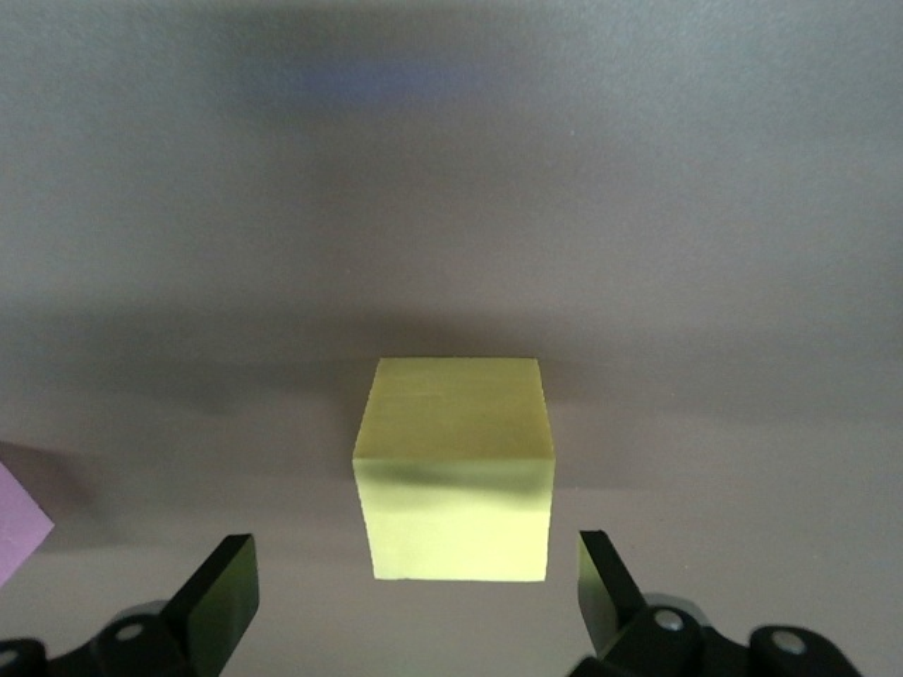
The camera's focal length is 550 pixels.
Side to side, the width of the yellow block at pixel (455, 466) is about 6.3 cm.
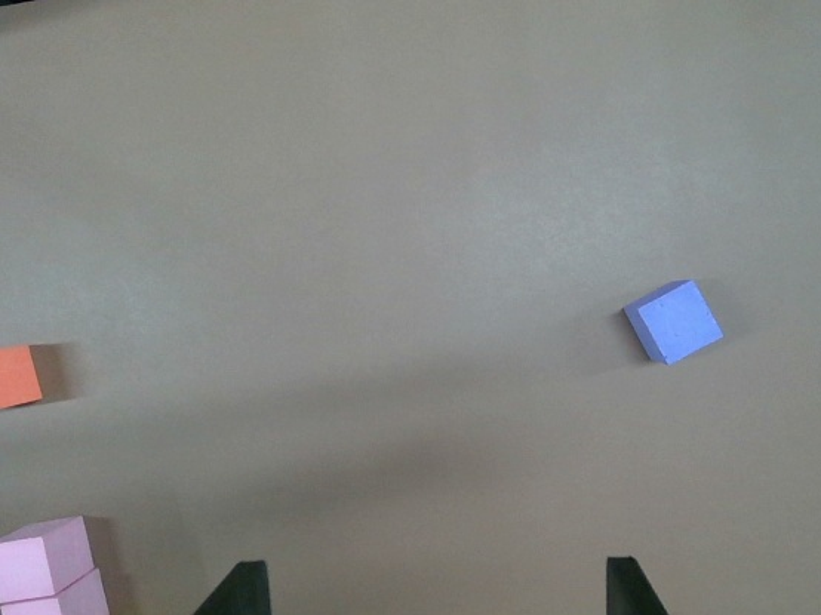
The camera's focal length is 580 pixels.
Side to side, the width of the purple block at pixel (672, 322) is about 7.3 cm.
